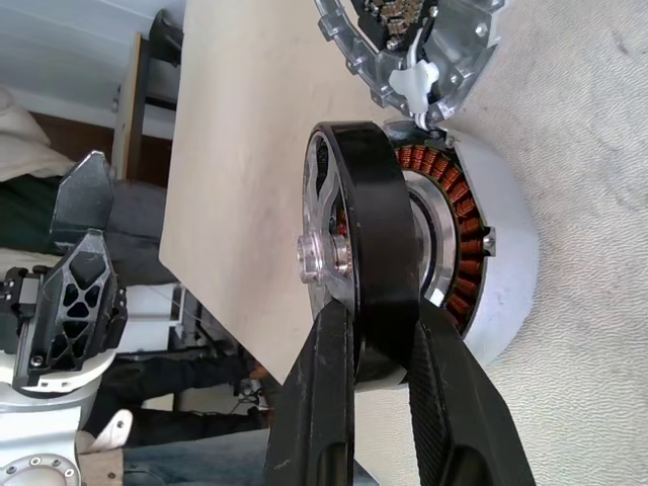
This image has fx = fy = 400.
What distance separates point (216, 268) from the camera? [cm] 41.7 centimetres.
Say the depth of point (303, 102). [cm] 27.6 centimetres.
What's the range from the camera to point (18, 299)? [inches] 7.3 inches.
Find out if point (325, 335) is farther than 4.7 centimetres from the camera Yes.
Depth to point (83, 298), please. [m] 0.167 metres.
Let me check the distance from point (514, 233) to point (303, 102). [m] 0.196 metres.
